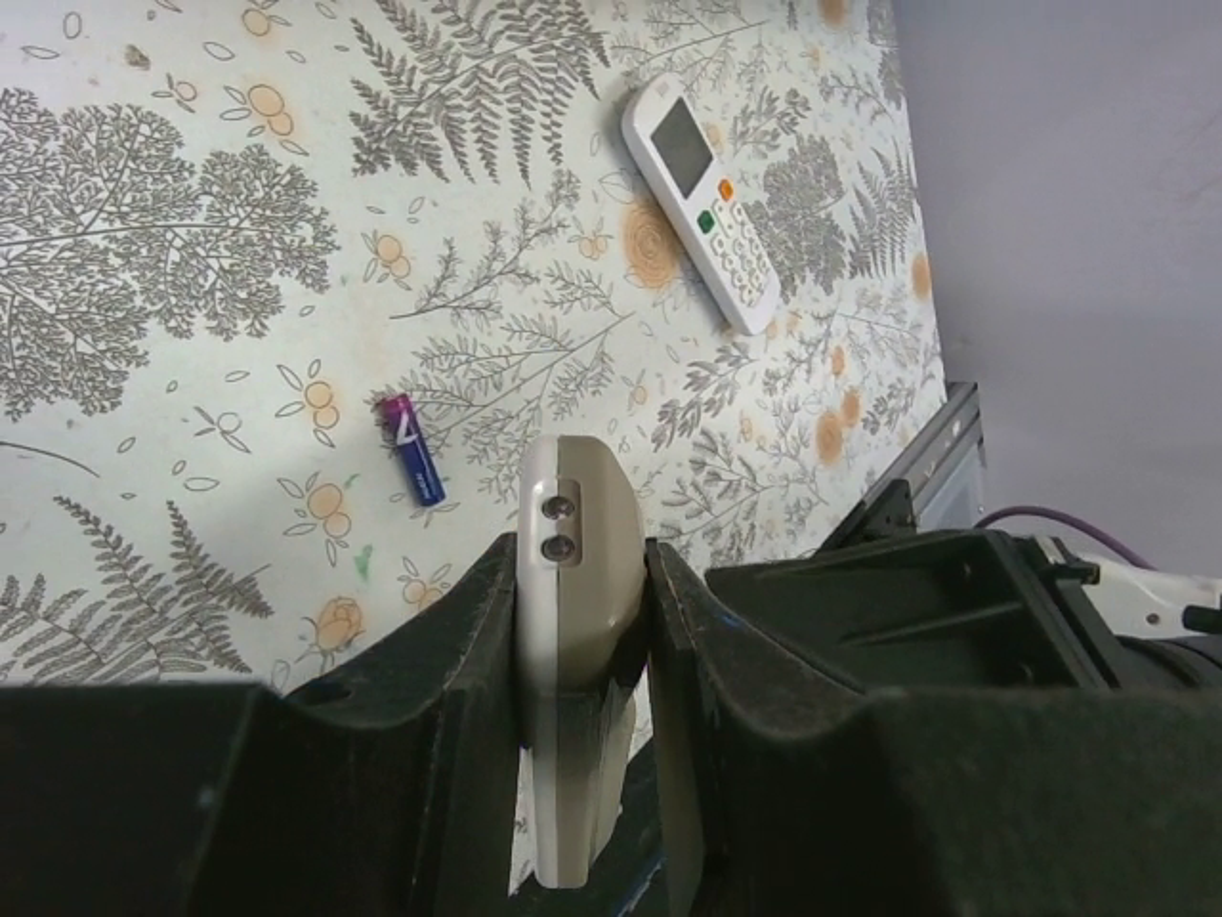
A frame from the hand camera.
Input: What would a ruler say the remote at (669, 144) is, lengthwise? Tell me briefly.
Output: around 14.2 centimeters
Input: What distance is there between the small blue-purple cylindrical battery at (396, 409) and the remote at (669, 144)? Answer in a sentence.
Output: My estimate is 19.3 centimeters.
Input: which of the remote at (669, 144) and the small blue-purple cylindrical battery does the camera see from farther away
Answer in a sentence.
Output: That's the remote.
